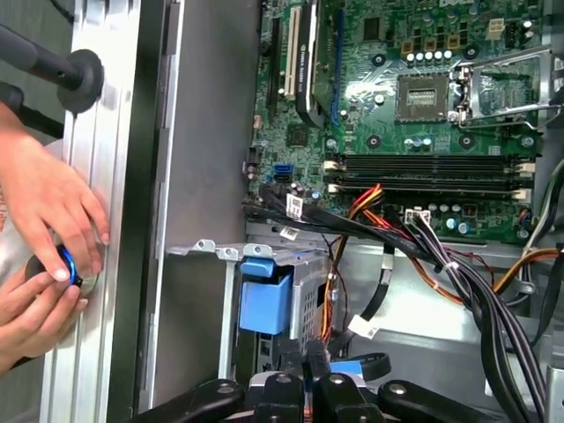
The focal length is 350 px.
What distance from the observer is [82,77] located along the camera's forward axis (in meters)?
0.44

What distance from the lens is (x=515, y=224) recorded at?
270 mm

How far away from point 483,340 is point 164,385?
20.4cm

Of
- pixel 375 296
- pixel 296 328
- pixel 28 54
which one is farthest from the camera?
pixel 28 54

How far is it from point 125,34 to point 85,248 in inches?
10.58

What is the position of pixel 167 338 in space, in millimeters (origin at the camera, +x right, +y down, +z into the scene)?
(-79, 87, 244)

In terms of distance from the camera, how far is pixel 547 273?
226mm

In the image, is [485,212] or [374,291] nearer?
[485,212]

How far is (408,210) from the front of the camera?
27.5cm

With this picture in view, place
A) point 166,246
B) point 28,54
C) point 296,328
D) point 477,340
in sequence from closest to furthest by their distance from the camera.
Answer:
point 296,328 → point 166,246 → point 477,340 → point 28,54

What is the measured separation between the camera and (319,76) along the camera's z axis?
10.53 inches

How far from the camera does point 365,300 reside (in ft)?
1.05

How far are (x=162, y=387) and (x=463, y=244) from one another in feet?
0.84

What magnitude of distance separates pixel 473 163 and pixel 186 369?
0.902ft

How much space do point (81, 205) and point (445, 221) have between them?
392 millimetres

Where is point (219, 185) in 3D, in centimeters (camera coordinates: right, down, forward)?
(-5.2, -2.5, 30.2)

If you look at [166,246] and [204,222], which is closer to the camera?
[166,246]

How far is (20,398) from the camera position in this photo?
1275mm

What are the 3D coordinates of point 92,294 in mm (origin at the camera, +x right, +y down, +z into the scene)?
(-236, 100, 437)

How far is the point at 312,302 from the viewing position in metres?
0.23

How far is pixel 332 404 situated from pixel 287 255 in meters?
0.12

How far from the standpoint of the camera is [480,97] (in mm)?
279
